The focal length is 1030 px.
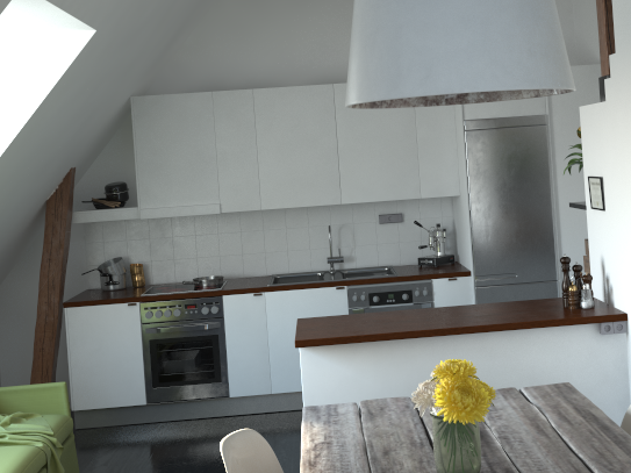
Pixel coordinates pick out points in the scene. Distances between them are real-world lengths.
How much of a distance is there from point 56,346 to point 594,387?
162 inches

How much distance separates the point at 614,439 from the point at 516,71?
4.68ft

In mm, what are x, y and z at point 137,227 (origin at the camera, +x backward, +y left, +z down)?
(-8204, 1384, -79)

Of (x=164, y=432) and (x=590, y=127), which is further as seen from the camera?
(x=164, y=432)

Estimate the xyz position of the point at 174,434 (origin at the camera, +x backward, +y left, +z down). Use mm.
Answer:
(-7250, 951, 1341)

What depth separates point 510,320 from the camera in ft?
17.2

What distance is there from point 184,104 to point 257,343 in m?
1.84

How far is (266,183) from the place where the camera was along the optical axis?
7.72 metres

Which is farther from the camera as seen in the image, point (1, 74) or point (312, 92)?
point (312, 92)

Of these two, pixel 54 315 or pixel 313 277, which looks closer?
pixel 54 315

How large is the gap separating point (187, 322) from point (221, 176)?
3.61ft

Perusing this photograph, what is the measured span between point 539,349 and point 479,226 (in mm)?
2301

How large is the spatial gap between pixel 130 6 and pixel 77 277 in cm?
294

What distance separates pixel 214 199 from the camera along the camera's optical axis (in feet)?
25.4

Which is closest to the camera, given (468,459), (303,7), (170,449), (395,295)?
(468,459)

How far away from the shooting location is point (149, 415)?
25.0ft

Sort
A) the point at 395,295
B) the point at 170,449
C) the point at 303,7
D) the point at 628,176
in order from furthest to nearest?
the point at 303,7, the point at 395,295, the point at 170,449, the point at 628,176

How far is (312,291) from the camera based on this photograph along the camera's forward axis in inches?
295

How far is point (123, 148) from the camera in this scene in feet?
26.8

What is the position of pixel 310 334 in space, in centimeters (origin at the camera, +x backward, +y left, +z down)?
(-532, 2, 49)

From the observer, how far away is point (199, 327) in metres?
7.46

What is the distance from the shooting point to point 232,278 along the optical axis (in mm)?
8235

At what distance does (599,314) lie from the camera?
520 cm
